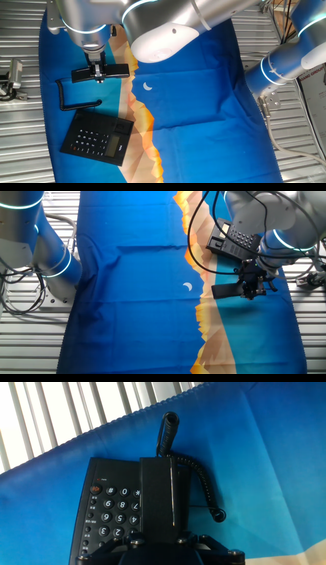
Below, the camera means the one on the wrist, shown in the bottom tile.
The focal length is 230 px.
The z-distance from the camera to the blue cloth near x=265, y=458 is 329 millimetres.
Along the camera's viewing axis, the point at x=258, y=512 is 328 millimetres out.
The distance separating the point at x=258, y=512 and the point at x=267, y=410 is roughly 146 millimetres.
